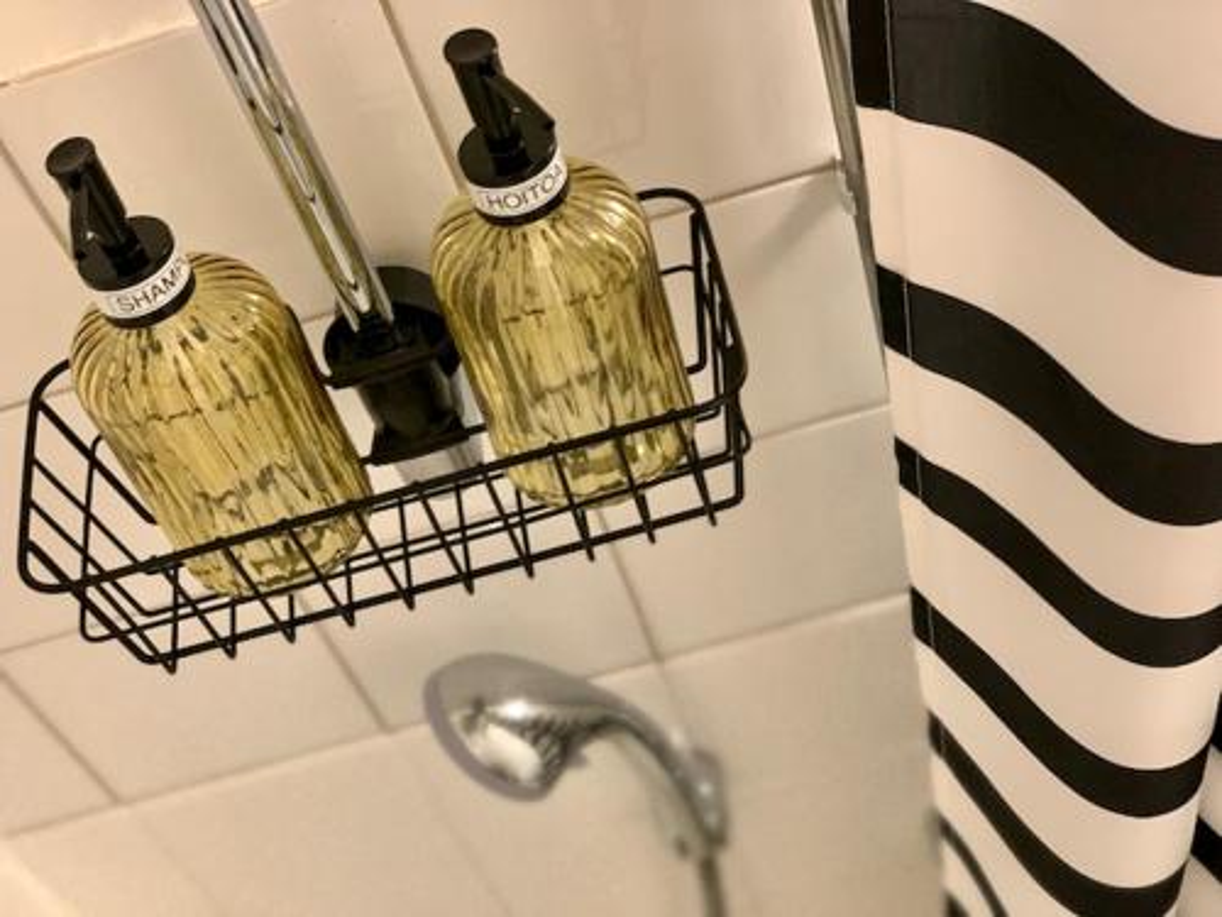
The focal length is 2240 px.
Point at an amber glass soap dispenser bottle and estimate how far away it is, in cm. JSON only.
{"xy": [556, 294], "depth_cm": 82.1}
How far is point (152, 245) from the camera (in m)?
0.800
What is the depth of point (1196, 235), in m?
0.677
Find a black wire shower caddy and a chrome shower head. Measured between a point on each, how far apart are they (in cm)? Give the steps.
Black wire shower caddy: pixel (392, 519), depth: about 100.0 cm
Chrome shower head: pixel (553, 729), depth: about 107.5 cm
Difference in the image plane: about 12.5 cm
Depth difference = 107.5 - 100.0 = 7.5 cm
Straight-line distance = sqrt(difference in the image plane^2 + depth difference^2) = sqrt(12.5^2 + 7.5^2) = 14.6 cm
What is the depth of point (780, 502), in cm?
103.6
